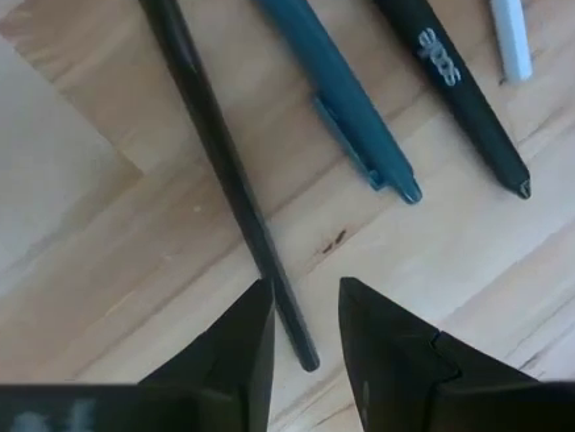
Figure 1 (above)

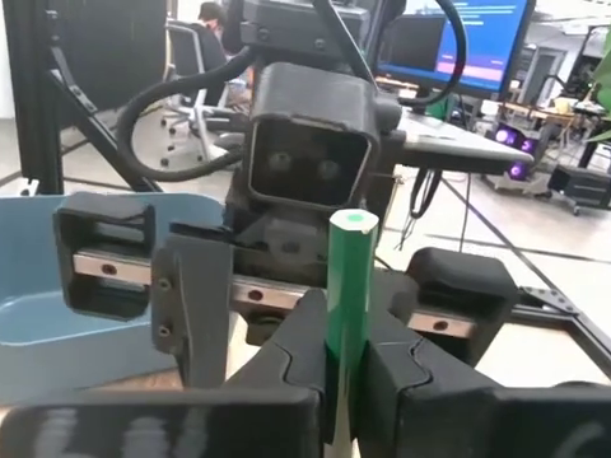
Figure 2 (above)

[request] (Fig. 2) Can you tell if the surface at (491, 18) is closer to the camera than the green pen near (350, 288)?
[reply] Nope
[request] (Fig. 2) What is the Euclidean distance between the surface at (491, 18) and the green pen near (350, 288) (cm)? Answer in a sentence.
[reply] Measured point to point, the surface at (491, 18) and the green pen near (350, 288) are 87.9 centimeters apart.
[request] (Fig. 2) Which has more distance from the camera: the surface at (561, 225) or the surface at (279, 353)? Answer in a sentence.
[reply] For the surface at (279, 353) versus the surface at (561, 225), the deeper object is the surface at (561, 225).
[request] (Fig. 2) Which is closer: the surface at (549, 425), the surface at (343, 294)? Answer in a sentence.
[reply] The nearer to the camera, of the surface at (549, 425) and the surface at (343, 294), is the surface at (549, 425).
